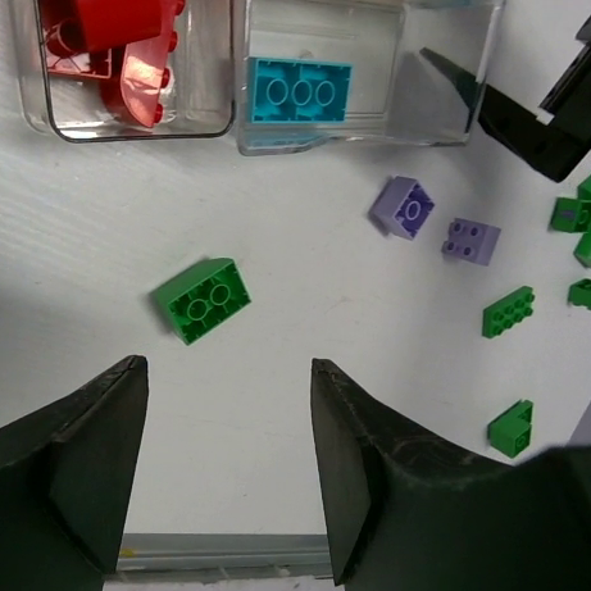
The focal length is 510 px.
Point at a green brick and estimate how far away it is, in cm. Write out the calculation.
Location: (208, 294)
Edges: (186, 271), (221, 323)
Apparent size = sqrt((221 - 186)^2 + (323 - 271)^2) = 63 px
Physical size ≈ 3.8 cm
Distance from the camera = focal length * physical size / apparent size = 510 * 3.8 / 63 = 30.8 cm
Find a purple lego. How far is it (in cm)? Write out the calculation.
Location: (473, 240)
Edges: (449, 233), (493, 247)
Apparent size = sqrt((493 - 449)^2 + (247 - 233)^2) = 46 px
Physical size ≈ 3.5 cm
Distance from the camera = focal length * physical size / apparent size = 510 * 3.5 / 46 = 38.8 cm
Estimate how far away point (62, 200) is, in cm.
25.2
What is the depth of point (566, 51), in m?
0.41
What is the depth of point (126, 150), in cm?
26.0
